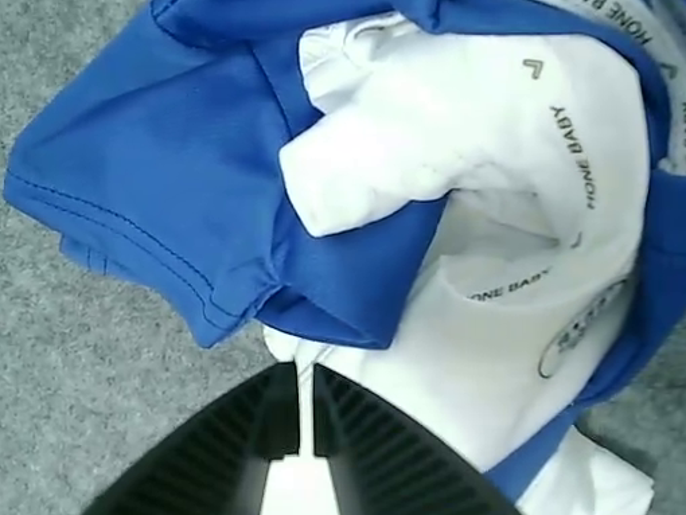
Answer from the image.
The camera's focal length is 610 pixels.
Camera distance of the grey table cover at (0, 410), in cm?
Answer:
25.3 cm
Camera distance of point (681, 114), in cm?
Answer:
15.9 cm
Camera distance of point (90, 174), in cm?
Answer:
21.0 cm
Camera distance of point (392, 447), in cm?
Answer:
10.0 cm
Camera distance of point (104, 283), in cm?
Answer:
24.5 cm
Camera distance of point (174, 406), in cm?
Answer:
24.3 cm
